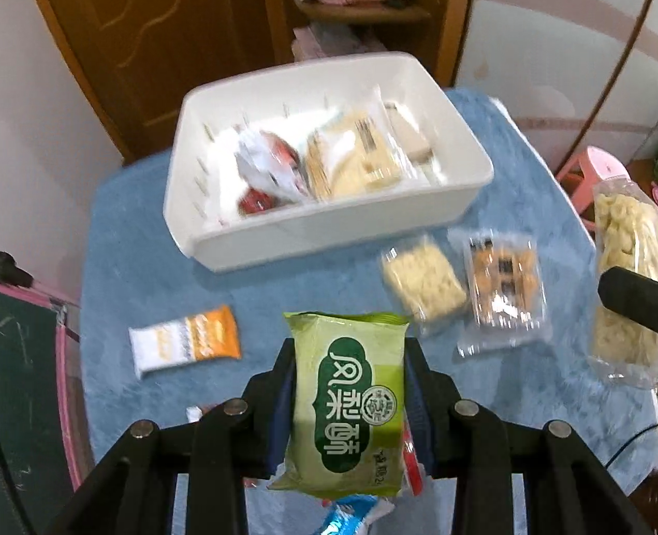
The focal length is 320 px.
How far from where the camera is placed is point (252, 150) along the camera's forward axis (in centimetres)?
28.6

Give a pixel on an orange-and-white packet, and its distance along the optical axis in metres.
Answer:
[185,339], 0.285 metres

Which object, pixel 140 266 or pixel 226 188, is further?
pixel 226 188

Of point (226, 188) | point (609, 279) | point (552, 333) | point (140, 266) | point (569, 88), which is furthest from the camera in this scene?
point (569, 88)

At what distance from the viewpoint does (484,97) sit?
0.445 metres

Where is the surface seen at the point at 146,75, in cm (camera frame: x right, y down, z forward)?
(-78.0, -80.4, 100.2)

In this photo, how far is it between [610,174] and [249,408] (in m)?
1.402

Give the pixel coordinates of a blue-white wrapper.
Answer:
(343, 531)

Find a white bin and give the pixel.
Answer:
[203,154]

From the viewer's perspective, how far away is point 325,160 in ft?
1.072

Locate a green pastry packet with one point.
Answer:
(348, 399)

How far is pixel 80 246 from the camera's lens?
0.927 meters

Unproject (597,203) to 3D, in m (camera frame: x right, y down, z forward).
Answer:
(0.137, -0.033, 0.118)

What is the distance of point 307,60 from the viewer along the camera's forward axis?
2.781 ft

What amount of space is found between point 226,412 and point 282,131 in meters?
0.418

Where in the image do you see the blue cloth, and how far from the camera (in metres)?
[296,289], 0.320 metres

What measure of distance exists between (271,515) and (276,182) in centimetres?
31.9

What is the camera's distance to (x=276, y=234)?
0.286 metres

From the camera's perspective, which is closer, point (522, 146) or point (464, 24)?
point (522, 146)

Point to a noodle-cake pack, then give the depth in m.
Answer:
[423, 284], 0.283 m

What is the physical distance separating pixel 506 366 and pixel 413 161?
25.5 cm

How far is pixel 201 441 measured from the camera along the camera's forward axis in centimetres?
6.3

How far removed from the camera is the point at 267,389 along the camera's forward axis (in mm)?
86
